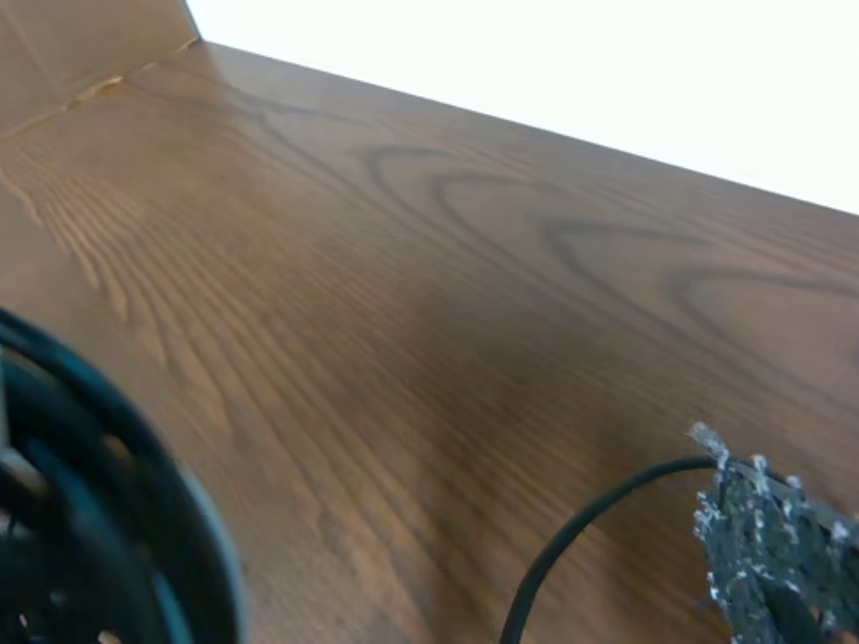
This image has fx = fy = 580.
Query: How much more must the gripper move forward for its fingers to be level with the wooden side board at (425, 306)? Answer in centimeters. A rough figure will do. Tell me briefly.
Result: The wooden side board at (425, 306) is 27 cm ahead.
Query: Does the wooden side board at (425, 306) lie left or right of the jaws? Tell me briefly.
Result: Confirmed: right.
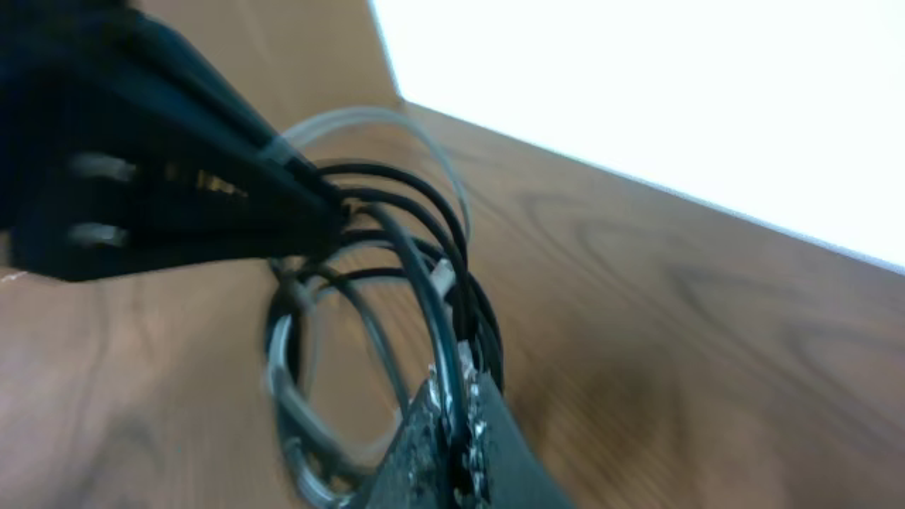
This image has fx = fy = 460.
Query: How much more must the gripper move forward for its fingers to be level with the wooden side board at (704, 337)? Answer in centimeters. A rough figure will do. Tell me briefly.
Result: The wooden side board at (704, 337) is 21 cm ahead.
Query: Does the wooden side board at (704, 337) lie left or right of the jaws? Tell me briefly.
Result: Confirmed: right.
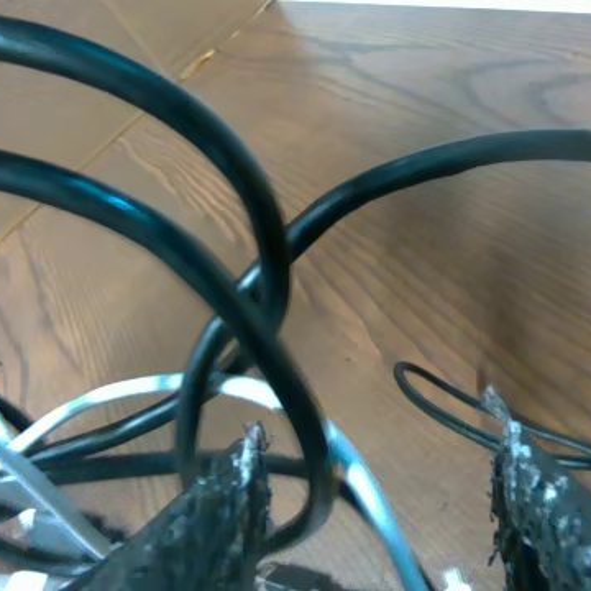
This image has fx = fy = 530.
Query: How much more must the gripper move forward for its fingers to be level with the wooden side board at (562, 273)? Answer in centimeters. A rough figure will do. Tell me briefly.
Result: The wooden side board at (562, 273) is 22 cm ahead.
Query: Does the wooden side board at (562, 273) lie left or right of the jaws? Tell me briefly.
Result: Confirmed: right.
